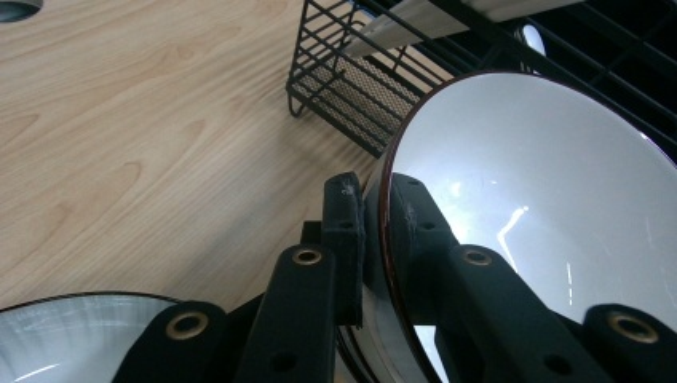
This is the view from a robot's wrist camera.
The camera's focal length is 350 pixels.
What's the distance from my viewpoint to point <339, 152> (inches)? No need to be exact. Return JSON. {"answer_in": 10}
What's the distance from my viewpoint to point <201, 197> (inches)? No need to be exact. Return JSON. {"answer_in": 8}
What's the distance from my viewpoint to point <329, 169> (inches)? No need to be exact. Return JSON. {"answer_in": 10}
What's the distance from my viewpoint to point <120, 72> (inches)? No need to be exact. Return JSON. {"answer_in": 9}
